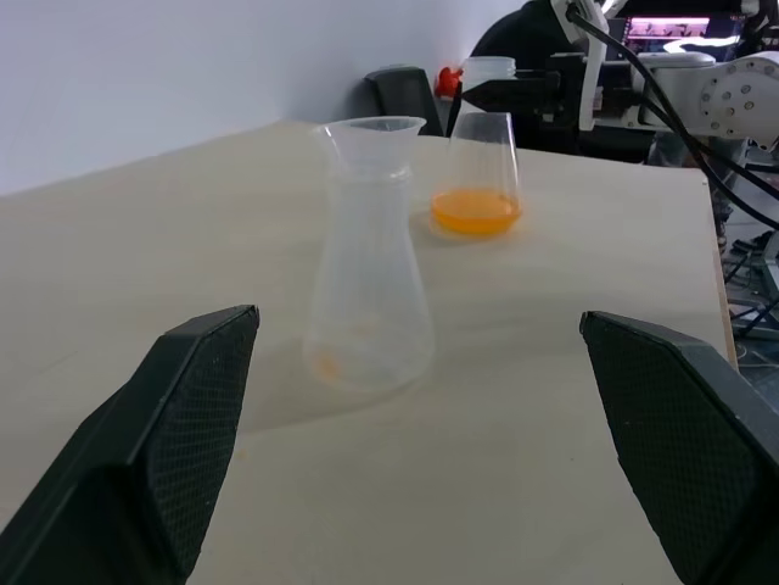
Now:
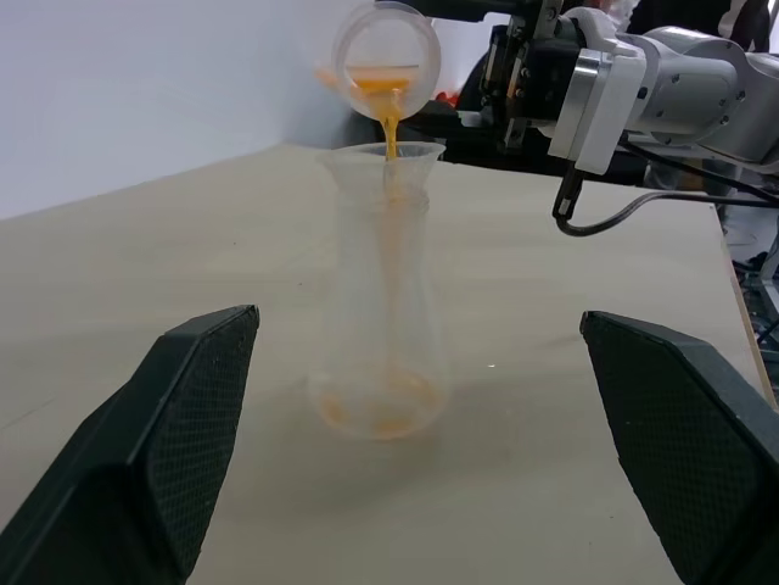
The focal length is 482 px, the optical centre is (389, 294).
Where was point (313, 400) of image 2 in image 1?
[306, 358]
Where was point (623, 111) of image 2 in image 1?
moved
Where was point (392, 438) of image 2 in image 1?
[379, 392]
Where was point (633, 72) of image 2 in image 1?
moved
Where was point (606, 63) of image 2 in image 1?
moved
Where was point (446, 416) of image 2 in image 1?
[431, 374]
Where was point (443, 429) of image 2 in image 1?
[428, 385]
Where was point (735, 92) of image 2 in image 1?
moved
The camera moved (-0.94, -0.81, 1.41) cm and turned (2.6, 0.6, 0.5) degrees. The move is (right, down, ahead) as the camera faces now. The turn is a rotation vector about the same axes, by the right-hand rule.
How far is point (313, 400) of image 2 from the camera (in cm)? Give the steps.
Match in image 1: (306, 358)
Lens distortion: small
With the camera's turn undone = (306, 358) rotated by (-2.6, -0.6, -0.5) degrees = (301, 381)
Shift in y = 381 − 400 = -19 px
Pixels from centre = 381 − 294 = 87 px
Depth = (focal length × move down − pixels from centre × move ahead) ÷ shift = (482 × (-0.81) − 87 × 1.41) ÷ (-19) = (-390.42 − 122.67) ÷ (-19) = -513.09 ÷ (-19) = 27.0 cm
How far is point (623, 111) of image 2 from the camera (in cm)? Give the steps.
Match in image 1: it moved, so can't triangulate
Depth by eye ≈ 21.2 cm
